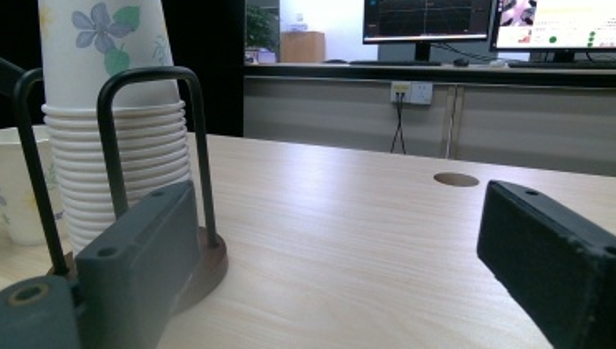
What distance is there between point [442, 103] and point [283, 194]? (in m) I get 1.305 m.
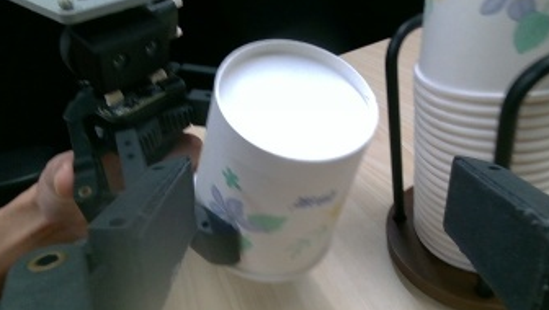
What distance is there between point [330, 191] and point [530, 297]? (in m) I get 0.063 m.
